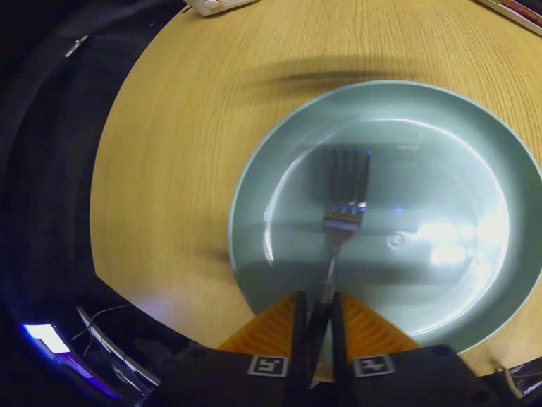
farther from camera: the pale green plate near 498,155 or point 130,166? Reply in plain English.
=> Ranking the pale green plate near 498,155 and point 130,166 by depth, the farther comes out as point 130,166.
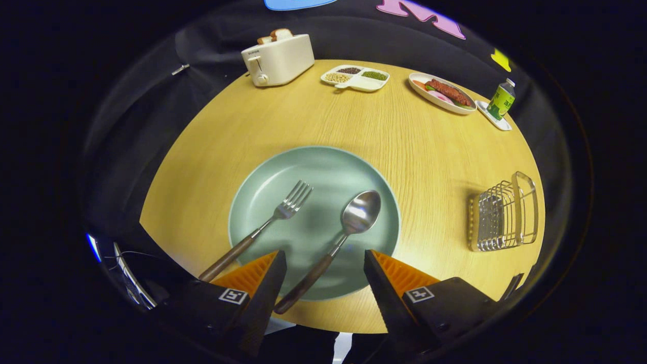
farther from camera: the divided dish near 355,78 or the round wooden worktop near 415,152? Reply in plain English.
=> Ranking the divided dish near 355,78 and the round wooden worktop near 415,152 by depth, the farther comes out as the divided dish.
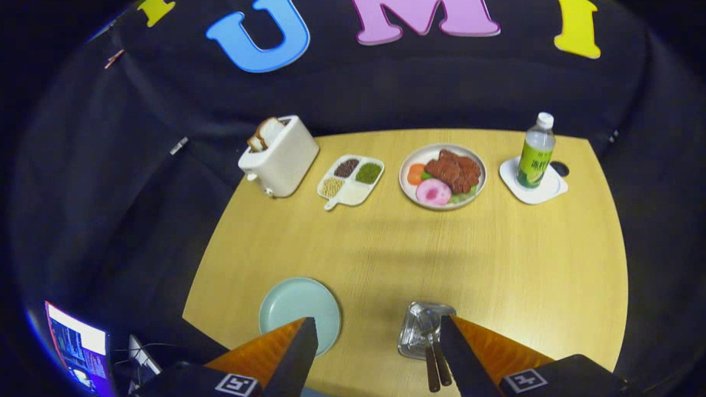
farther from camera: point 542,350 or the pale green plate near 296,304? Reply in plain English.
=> Ranking point 542,350 and the pale green plate near 296,304 by depth, the farther comes out as the pale green plate near 296,304.
